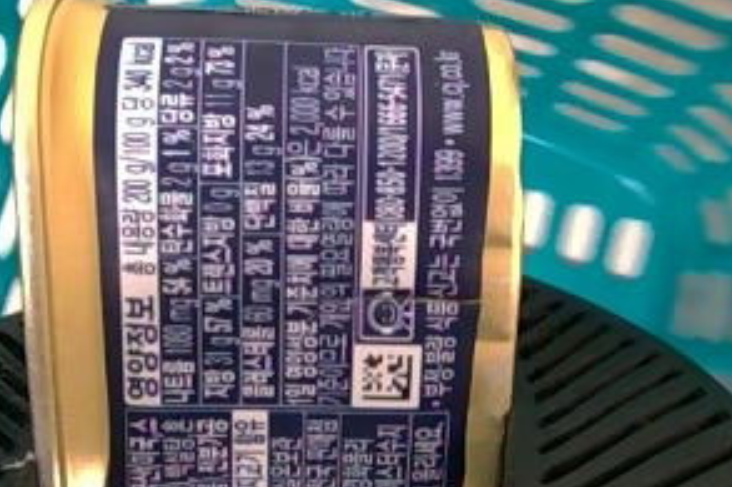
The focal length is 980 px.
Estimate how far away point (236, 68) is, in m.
0.094
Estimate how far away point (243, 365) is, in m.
0.100
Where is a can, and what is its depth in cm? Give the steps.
Pixel: (268, 203)
Endpoints: (31, 386), (511, 368)
Size in the image = √((511 − 31)² + (386 − 368)²) = 480 px
Physical size ≈ 4.9 cm
Distance from the camera = focal length × physical size / size in the image = 980 × 4.9 / 480 = 10.0 cm
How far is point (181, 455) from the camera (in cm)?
10.1
